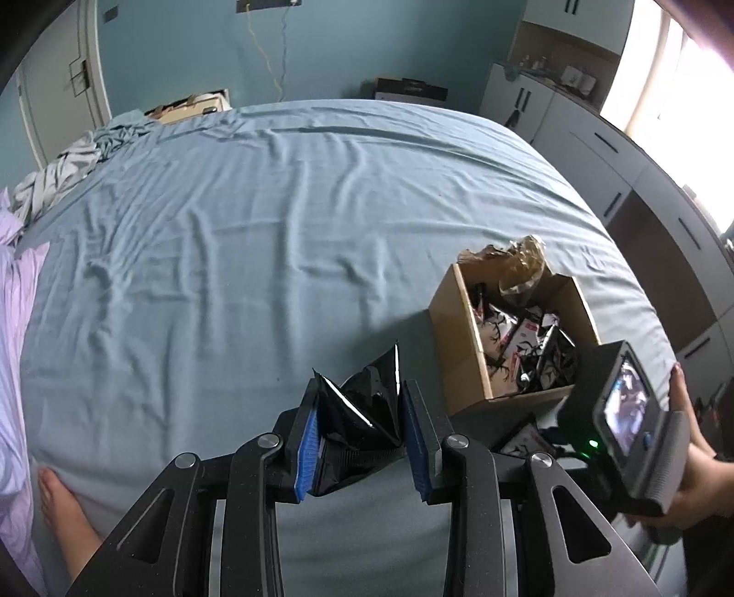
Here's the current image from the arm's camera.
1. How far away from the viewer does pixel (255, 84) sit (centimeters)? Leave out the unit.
102.5
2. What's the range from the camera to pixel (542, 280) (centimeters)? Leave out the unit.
27.6
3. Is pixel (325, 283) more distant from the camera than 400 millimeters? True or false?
False.
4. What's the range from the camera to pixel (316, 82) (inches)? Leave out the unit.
43.7
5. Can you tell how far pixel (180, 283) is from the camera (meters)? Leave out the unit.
0.283
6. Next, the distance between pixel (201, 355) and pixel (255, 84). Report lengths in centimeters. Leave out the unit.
150.6
